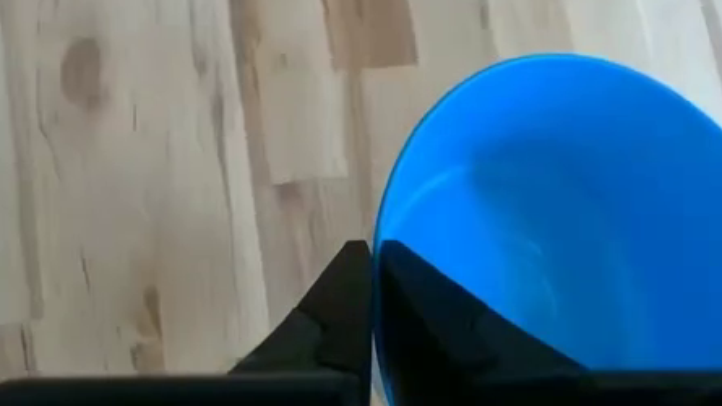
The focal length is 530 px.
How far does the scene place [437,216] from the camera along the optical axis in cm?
15.2

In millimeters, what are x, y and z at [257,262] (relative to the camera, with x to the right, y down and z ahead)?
(-46, 26, 232)

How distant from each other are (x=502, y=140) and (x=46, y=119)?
7.30 inches

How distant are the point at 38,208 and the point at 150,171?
47 mm

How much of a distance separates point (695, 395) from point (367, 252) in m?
0.066

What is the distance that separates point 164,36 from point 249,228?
3.74 inches

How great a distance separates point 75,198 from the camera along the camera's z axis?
214 millimetres

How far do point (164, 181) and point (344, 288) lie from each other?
0.167 metres

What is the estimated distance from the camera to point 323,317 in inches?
2.83

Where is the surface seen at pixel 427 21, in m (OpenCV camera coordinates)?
(0.033, -0.092, 0.265)

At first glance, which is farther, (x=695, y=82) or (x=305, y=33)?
(x=695, y=82)

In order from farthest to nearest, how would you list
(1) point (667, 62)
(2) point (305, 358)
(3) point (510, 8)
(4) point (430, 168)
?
(1) point (667, 62) → (3) point (510, 8) → (4) point (430, 168) → (2) point (305, 358)

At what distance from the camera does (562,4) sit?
0.940ft

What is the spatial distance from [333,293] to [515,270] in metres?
0.092

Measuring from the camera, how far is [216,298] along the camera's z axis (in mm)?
226

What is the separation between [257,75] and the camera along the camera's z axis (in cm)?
23.9

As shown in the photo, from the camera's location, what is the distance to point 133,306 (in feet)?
0.712

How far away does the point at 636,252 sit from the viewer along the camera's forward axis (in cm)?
15.9

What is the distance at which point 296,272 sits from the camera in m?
0.236

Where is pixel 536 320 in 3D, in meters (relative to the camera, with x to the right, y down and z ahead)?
(0.050, 0.033, 0.155)

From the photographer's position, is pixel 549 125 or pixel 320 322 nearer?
pixel 320 322

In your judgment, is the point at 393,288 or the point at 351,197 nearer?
the point at 393,288

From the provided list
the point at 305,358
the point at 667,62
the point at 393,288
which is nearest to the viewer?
the point at 305,358
